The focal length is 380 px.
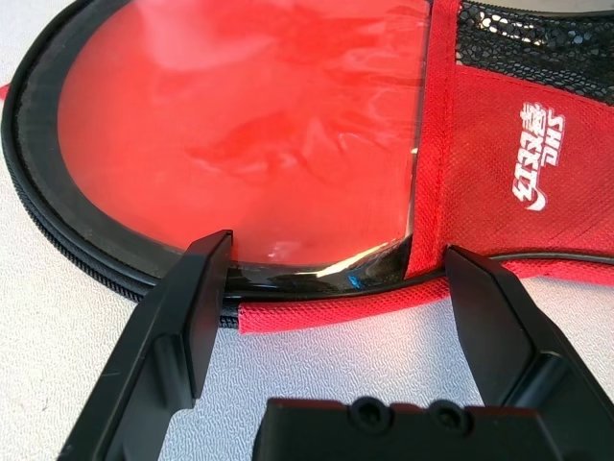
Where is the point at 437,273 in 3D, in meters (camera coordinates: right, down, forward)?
(0.044, 0.014, 0.128)

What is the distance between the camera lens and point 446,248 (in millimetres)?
124

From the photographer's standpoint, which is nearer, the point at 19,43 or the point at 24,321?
the point at 24,321

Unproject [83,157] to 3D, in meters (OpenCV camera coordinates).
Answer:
(-0.088, -0.030, 0.148)

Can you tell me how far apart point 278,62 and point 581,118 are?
4.92 inches

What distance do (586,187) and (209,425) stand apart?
163 millimetres

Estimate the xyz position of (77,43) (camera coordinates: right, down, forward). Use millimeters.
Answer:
(-101, -83, 165)

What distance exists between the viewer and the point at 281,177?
14.4 centimetres

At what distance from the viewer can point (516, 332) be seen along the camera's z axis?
0.278 feet

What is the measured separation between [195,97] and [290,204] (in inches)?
2.57

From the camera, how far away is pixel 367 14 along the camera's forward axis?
173 millimetres

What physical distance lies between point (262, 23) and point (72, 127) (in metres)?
0.093

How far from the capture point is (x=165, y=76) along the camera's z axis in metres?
0.163

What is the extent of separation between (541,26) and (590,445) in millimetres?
166

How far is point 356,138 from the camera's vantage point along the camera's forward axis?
0.149 meters

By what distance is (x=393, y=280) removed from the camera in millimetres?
127

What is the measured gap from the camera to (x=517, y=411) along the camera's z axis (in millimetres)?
61

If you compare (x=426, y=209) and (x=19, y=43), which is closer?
(x=426, y=209)

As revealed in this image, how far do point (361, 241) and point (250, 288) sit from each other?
0.041 m

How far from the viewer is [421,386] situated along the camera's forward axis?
0.132 m
